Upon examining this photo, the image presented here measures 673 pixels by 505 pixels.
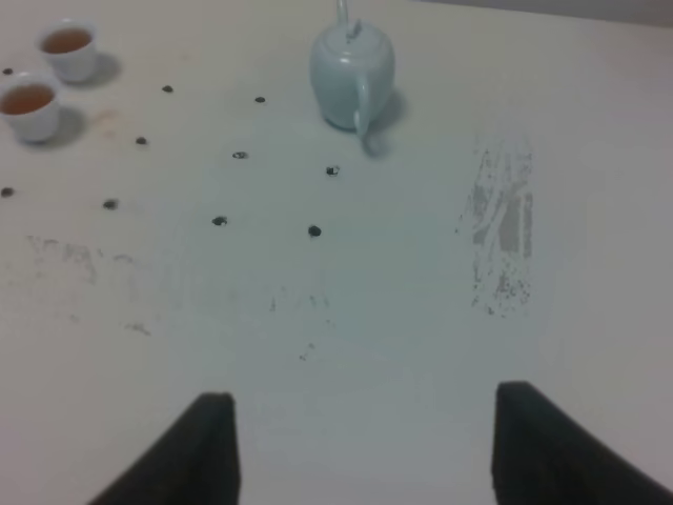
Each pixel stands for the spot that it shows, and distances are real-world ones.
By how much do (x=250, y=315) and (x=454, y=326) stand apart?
134mm

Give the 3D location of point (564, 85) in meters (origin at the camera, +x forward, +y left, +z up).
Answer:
(0.582, -0.208, 0.156)

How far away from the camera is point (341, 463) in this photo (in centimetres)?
35.4

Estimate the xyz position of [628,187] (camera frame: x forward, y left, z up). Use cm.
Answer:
(49.4, -22.6, 5.3)

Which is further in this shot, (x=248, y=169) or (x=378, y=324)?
(x=248, y=169)

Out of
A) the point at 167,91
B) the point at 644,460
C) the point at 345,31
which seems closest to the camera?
the point at 644,460

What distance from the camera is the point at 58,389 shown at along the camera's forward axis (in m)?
0.388

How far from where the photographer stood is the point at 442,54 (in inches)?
24.27

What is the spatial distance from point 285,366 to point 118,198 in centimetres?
20.3

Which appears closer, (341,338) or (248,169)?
(341,338)

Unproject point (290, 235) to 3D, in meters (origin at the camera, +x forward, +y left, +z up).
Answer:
(0.467, 0.033, 0.016)

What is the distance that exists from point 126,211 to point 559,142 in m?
0.353

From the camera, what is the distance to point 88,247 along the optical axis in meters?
0.461

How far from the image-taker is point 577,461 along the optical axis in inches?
3.58

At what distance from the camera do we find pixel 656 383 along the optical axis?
38.3 cm

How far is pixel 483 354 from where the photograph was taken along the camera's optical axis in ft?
1.307

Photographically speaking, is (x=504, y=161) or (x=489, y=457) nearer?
(x=489, y=457)

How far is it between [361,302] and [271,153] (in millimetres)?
169

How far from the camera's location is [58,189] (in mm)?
499

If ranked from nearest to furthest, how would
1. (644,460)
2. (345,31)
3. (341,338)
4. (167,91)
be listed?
(644,460) < (341,338) < (345,31) < (167,91)

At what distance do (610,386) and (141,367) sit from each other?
285mm

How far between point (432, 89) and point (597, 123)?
0.145 meters

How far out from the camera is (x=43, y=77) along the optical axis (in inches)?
20.41
